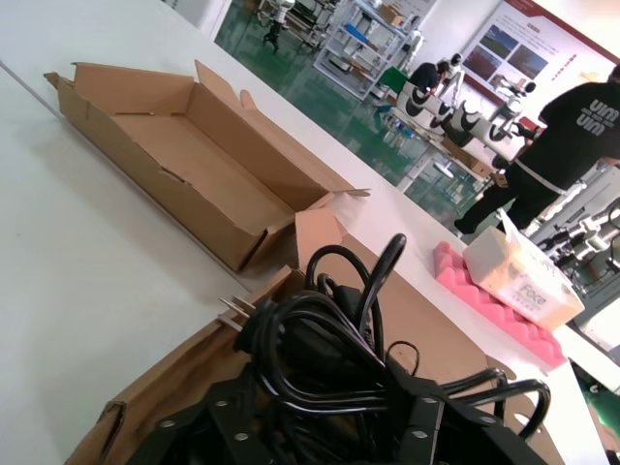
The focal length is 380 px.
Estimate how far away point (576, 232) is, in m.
2.193
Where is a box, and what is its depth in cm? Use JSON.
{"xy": [459, 154], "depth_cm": 177.9}
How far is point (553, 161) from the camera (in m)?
2.323
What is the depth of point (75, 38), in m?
0.515
